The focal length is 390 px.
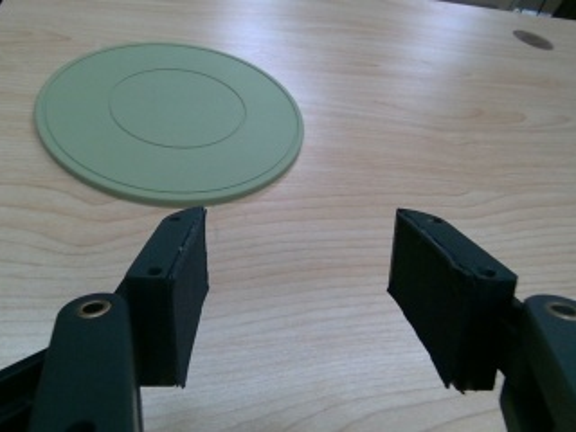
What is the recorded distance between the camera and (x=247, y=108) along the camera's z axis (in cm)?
25.3

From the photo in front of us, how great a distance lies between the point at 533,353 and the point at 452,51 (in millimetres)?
407

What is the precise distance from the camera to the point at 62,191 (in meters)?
0.183

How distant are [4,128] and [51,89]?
0.124 feet

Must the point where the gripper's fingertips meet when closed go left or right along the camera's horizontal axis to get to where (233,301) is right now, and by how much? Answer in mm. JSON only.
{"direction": "left", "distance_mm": 27}

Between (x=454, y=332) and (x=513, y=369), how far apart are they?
11 mm

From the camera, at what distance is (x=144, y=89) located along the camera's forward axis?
0.242 metres

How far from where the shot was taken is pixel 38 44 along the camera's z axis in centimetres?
25.6

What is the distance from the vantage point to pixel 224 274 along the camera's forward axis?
0.174 metres

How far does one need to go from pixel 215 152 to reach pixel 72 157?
0.073m

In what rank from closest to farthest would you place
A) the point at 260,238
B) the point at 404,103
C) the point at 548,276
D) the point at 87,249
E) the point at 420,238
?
the point at 420,238 < the point at 87,249 < the point at 260,238 < the point at 548,276 < the point at 404,103

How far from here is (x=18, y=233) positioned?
0.535ft

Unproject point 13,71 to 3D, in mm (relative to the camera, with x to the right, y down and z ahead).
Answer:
(-171, -91, 233)

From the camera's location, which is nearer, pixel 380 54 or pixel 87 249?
pixel 87 249

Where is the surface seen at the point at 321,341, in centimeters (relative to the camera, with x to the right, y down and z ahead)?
(1.4, 5.2, 16.4)

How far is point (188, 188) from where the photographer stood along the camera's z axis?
0.197 meters

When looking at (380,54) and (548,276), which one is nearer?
(548,276)

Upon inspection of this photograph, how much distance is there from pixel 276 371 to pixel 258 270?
4.6 centimetres

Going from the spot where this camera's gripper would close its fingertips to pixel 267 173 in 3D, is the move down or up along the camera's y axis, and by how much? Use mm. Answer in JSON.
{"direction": "up", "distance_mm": 31}

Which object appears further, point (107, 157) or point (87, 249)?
point (107, 157)

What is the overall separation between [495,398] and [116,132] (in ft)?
0.731

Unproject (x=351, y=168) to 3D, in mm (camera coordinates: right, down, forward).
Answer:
(39, -29, 243)

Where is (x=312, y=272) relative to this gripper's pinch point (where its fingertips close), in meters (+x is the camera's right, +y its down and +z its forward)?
(0.008, 0.019, 0.071)

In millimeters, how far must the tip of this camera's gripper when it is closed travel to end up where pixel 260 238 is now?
79

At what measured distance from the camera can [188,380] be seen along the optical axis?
0.142 m

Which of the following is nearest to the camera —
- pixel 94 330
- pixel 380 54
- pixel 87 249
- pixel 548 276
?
pixel 94 330

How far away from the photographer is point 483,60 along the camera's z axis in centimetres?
40.4
